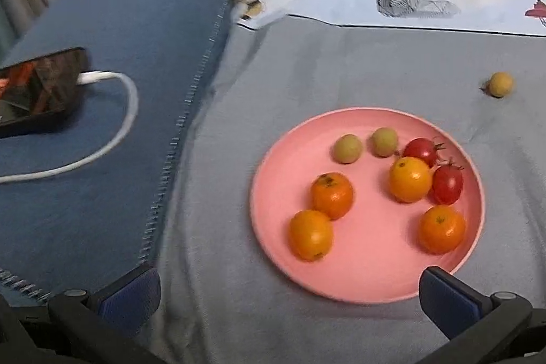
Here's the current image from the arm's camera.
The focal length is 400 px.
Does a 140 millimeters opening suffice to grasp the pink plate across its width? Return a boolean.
false
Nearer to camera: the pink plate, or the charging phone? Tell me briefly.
Closer: the charging phone
